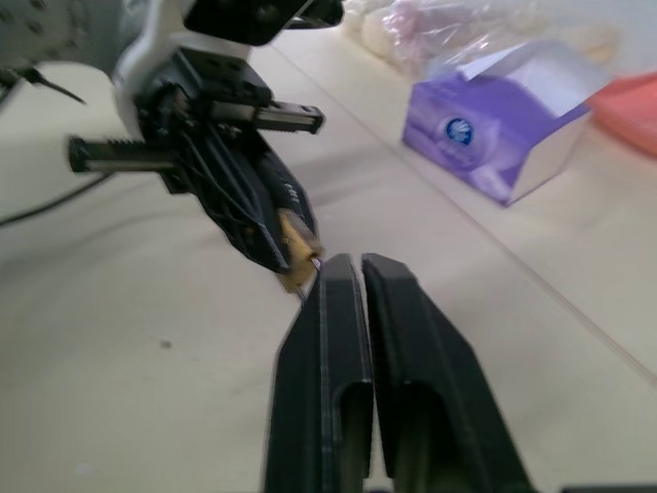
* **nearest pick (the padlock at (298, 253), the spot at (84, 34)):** the padlock at (298, 253)
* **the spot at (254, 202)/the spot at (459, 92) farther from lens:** the spot at (459, 92)
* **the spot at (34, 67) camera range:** 20 centimeters
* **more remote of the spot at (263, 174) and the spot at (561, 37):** the spot at (561, 37)
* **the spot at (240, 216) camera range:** 15 centimeters
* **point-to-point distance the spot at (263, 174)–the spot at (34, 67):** 14 centimeters
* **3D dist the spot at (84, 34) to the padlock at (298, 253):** 15 centimeters
